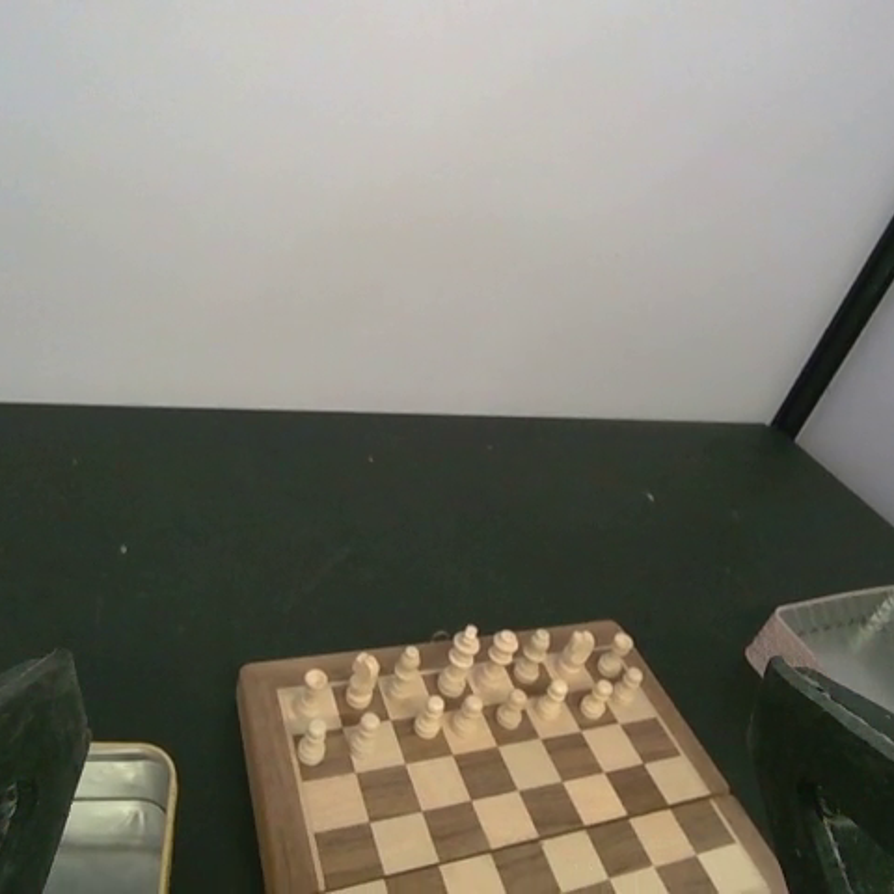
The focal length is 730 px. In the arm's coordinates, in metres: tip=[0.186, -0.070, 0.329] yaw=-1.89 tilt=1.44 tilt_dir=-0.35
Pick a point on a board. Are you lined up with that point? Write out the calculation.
Board: pixel (568, 801)
Where the gripper would land if lowered vertically: below the image
Error right in the image ≈ 0.158 m
Error up in the image ≈ 0.185 m
Image right, in the arm's axes = (cos(yaw), sin(yaw)) = (cos(-1.89), sin(-1.89)) = (-0.314, -0.949)
Image up, in the arm's axes = (-sin(yaw), cos(yaw)) = (0.949, -0.314)
Move = error right · image right + error up · image up = 0.158 · (-0.314, -0.949) + 0.185 · (0.949, -0.314) = (0.126, -0.208) m
New position = tip + move = (0.186, -0.070) + (0.126, -0.208) = (0.312, -0.278) m
Length of the move = √(0.126² + (-0.208)²) = 0.243 m
Lined up (within 0.02 m)? 0.243 ≥ 0.02, so no
